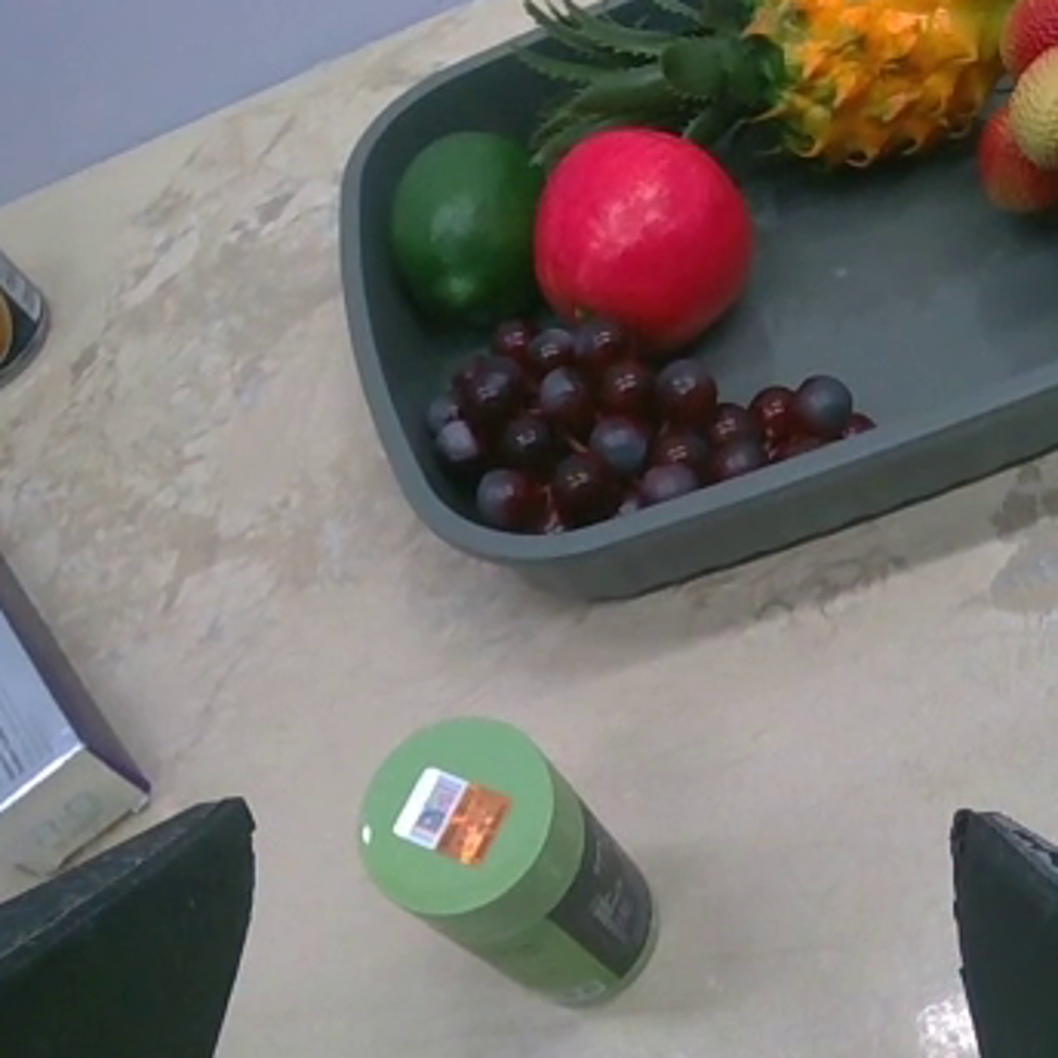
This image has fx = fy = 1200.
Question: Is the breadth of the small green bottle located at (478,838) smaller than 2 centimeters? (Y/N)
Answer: N

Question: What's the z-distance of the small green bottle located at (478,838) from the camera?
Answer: 27.6 centimeters

